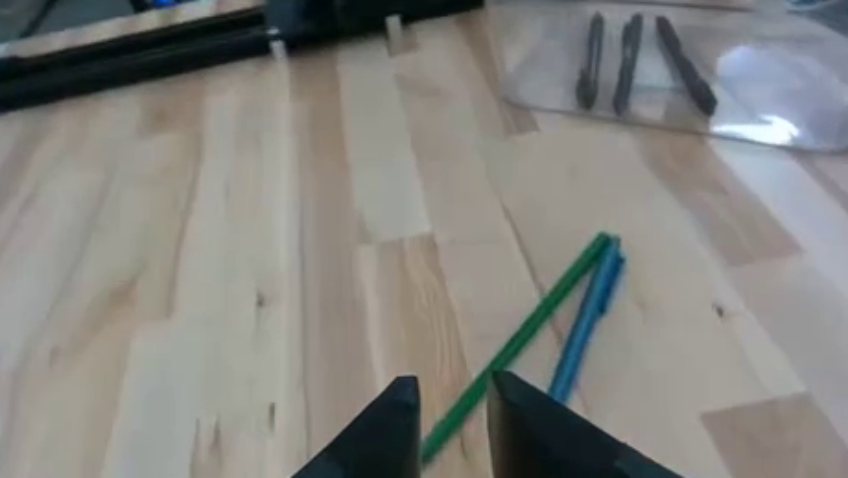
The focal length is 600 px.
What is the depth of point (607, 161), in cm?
37.1
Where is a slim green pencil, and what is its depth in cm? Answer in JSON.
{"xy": [456, 416], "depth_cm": 26.2}
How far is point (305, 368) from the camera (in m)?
0.298
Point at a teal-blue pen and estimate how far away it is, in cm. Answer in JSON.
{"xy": [600, 290], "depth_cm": 29.6}
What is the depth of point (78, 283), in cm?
37.1
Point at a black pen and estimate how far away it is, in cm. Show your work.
Pixel: (697, 87)
Opposite edges: (656, 22), (712, 113)
Apparent size = √((712 − 656)² + (113 − 22)²) = 107 px
Physical size ≈ 6.6 cm
Depth = focal length × physical size / apparent size = 600 × 6.6 / 107 = 37.0 cm
